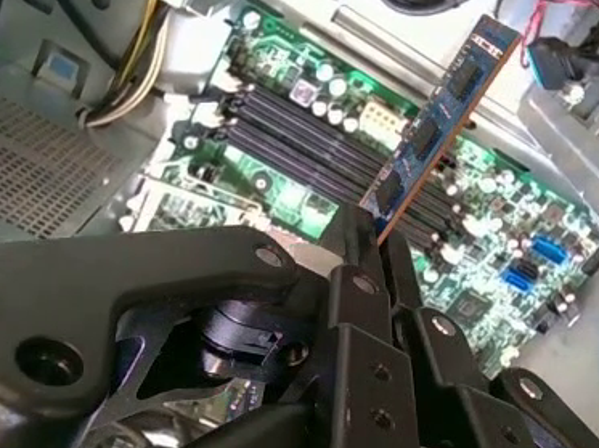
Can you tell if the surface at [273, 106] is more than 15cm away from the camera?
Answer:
Yep.
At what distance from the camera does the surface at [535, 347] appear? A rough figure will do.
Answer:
39cm.
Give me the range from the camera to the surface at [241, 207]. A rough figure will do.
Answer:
36cm.
